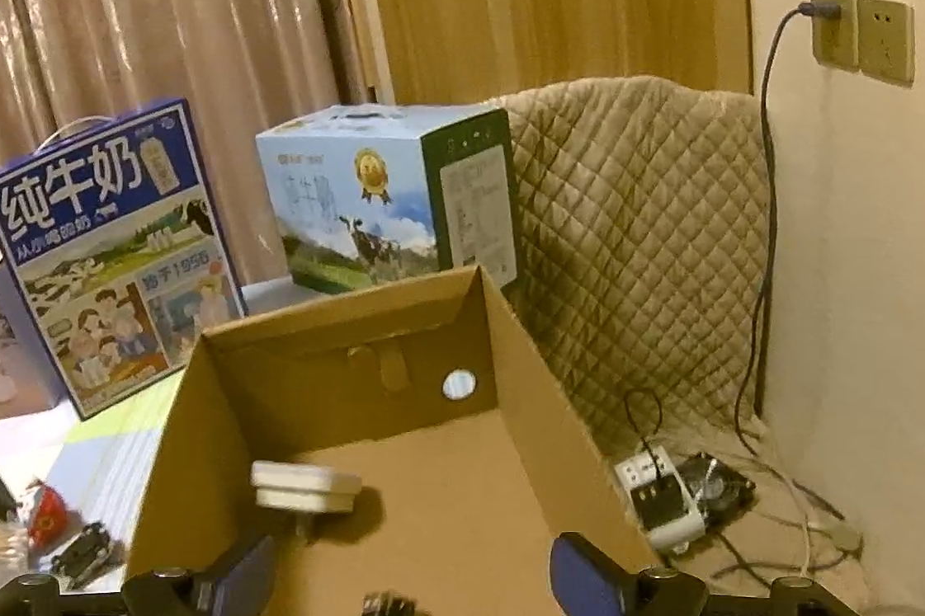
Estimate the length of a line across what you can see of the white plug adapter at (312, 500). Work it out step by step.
True span ~ 6.5 cm
Edge pixels: (256, 495), (352, 504)
Span in pixels = sqrt((352 - 256)**2 + (504 - 495)**2) = 96 px
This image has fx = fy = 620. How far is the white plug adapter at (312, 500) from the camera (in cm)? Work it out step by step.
Depth = focal length * true span / span in pixels = 620 * 6.5 / 96 = 42.0 cm
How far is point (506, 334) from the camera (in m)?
0.401
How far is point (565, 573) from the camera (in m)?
0.122
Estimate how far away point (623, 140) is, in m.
0.686
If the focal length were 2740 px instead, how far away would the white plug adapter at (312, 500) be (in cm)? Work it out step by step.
Depth = focal length * true span / span in pixels = 2740 * 6.5 / 96 = 185.5 cm
